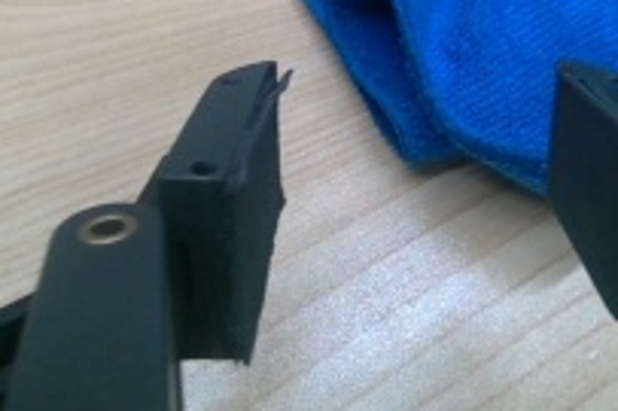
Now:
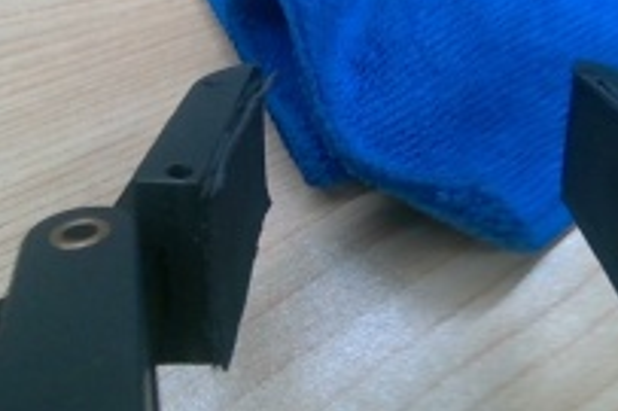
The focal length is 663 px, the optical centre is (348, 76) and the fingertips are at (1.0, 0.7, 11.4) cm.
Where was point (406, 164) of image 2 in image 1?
[499, 142]
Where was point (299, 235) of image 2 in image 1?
[391, 205]
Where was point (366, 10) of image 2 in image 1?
[454, 6]
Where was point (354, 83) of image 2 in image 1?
[450, 70]
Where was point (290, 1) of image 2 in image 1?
out of view
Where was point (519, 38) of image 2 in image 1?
[594, 33]
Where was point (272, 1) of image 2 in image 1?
out of view
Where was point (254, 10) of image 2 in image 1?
[353, 2]
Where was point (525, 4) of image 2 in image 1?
[598, 4]
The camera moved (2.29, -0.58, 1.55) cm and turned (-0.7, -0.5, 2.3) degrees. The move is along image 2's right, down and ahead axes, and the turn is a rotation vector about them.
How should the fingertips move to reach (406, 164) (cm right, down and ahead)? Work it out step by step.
In image 1: (499, 142)
Lens distortion: small
With the camera's turn undone = (499, 142) rotated by (0.7, 0.5, -2.3) degrees = (507, 128)
Shift in x = 507 - 406 = 101 px
Pixels from centre = 507 - 348 = 159 px
Depth = (focal length * move right - pixels from centre * move ahead) / shift = (663 * 2.29 - 159 * 1.55) / 101 = (1518.27 - 246.45) / 101 = 1271.82 / 101 = 12.6 cm
Right of the camera = (x - centre x) * depth / focal length = (406 - 348) * 12.6 / 663 = 1.1 cm
Down from the camera = (y - centre y) * depth / focal length = (164 - 76) * 12.6 / 663 = 1.7 cm
From the fingertips = (right, down, depth) - fingertips = (1.1, 1.7, 12.6) - (1.0, 0.7, 11.4) = (0.1, 1.0, 1.2) cm
Would closing now pinch that exact spot? maybe
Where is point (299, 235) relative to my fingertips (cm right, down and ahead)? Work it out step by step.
In image 1: (391, 205)
Lens distortion: small
With the camera's turn undone = (391, 205) rotated by (0.7, 0.5, -2.3) degrees = (402, 195)
Shift in x = 402 - 299 = 103 px
Pixels from centre = 402 - 348 = 54 px
Depth = (focal length * move right - pixels from centre * move ahead) / shift = (663 * 2.29 - 54 * 1.55) / 103 = (1518.27 - 83.7) / 103 = 1434.57 / 103 = 13.9 cm
Right of the camera = (x - centre x) * depth / focal length = (299 - 348) * 13.9 / 663 = -1.0 cm
Down from the camera = (y - centre y) * depth / focal length = (235 - 76) * 13.9 / 663 = 3.3 cm
From the fingertips = (right, down, depth) - fingertips = (-1.0, 3.3, 13.9) - (1.0, 0.7, 11.4) = (-2.0, 2.6, 2.5) cm
Would closing now pinch that exact spot? no
